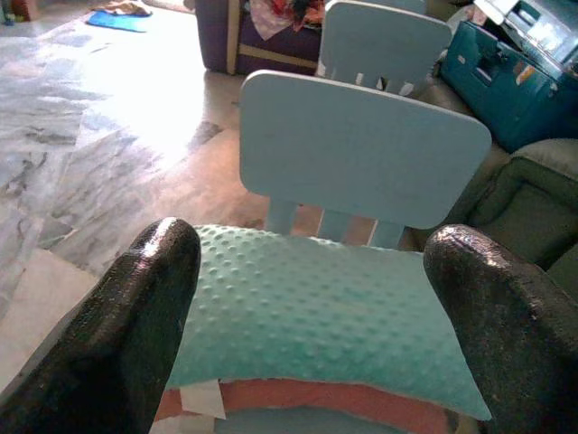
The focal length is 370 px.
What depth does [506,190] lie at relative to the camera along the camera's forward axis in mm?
830

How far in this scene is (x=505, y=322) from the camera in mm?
72

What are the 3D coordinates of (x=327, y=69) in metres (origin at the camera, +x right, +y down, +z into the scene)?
(0.101, -0.447, 1.122)

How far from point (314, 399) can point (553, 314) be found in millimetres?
450

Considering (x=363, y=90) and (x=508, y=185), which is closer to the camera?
(x=363, y=90)

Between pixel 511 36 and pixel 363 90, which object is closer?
pixel 363 90

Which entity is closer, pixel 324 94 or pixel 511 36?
pixel 324 94

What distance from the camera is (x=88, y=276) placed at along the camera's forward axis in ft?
3.102

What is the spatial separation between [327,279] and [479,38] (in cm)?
98.3

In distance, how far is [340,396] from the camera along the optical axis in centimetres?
45.6

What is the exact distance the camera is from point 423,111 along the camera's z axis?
0.521m

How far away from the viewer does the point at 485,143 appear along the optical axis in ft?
1.773

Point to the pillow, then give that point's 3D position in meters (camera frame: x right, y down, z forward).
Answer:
(315, 307), at (0.026, 0.113, 0.451)

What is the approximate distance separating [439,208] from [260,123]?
12.38 inches

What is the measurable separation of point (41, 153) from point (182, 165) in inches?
18.62

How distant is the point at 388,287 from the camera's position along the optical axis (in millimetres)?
497

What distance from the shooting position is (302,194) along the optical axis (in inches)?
23.13

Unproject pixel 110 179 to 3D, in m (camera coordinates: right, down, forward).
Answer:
(-0.619, -0.122, 1.233)
